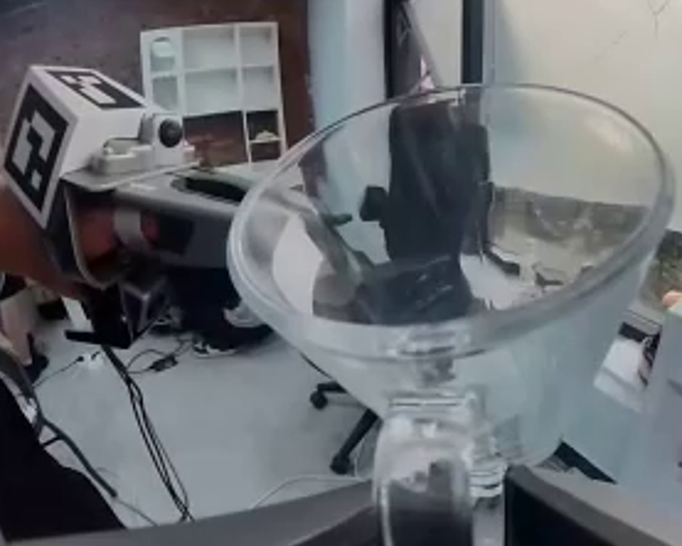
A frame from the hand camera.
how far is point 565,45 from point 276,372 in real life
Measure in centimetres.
186 centimetres.
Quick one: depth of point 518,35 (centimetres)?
124 centimetres.
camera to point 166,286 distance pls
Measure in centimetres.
25 centimetres.
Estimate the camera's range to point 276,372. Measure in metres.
1.85 metres.
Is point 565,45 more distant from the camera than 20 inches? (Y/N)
Y.
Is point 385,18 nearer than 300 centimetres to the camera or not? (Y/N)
Y.
